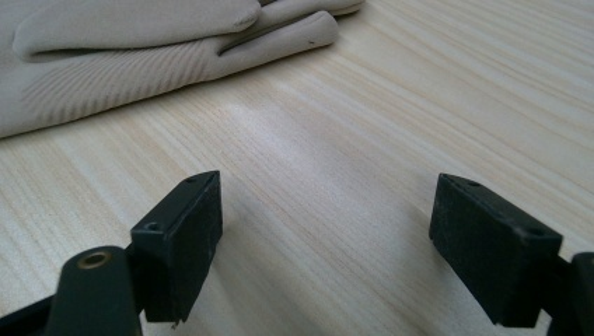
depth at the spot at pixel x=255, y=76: 6 inches
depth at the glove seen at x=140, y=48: 5 inches
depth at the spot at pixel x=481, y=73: 6 inches
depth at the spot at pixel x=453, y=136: 5 inches
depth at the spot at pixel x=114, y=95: 5 inches
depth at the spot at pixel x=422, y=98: 5 inches
